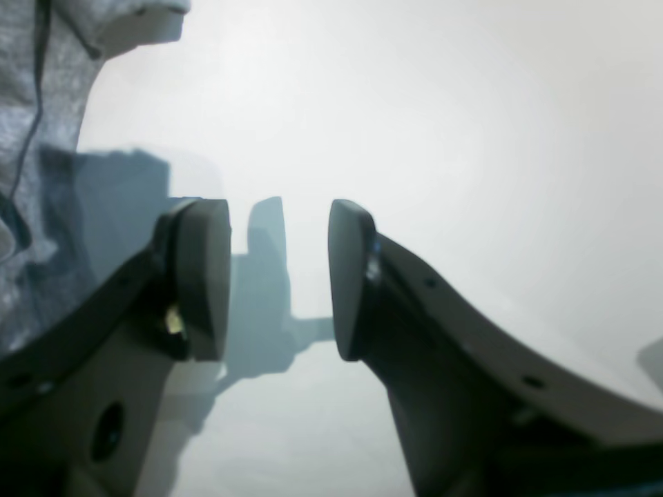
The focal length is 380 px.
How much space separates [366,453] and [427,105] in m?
0.194

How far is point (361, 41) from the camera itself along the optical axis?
0.136m

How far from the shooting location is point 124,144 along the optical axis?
0.412ft

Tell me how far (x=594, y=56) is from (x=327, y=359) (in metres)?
0.180

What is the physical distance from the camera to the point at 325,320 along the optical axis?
18.2 cm

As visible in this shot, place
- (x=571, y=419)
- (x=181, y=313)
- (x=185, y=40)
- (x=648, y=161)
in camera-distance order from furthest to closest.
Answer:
(x=648, y=161) → (x=185, y=40) → (x=181, y=313) → (x=571, y=419)

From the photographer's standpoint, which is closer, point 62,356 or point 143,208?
point 62,356

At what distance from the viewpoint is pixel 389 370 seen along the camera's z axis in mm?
85

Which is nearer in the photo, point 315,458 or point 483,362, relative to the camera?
point 483,362

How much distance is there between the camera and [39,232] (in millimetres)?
122

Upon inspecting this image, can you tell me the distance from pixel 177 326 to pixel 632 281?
10.86 inches

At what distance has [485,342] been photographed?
64mm

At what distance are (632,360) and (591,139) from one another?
0.628 feet

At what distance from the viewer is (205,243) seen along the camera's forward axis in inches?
3.24

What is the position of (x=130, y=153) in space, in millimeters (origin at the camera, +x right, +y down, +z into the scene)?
(-71, -33, 127)

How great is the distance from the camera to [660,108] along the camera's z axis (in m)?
0.195

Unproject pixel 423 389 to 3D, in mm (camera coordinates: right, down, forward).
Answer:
(17, 26, 72)

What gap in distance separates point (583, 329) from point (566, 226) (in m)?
0.085

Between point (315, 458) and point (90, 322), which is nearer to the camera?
point (90, 322)

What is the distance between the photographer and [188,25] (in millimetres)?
119

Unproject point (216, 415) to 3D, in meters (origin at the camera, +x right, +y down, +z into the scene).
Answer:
(-0.057, 0.082, 0.181)

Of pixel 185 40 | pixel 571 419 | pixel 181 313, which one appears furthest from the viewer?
pixel 185 40

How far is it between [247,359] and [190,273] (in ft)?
0.355
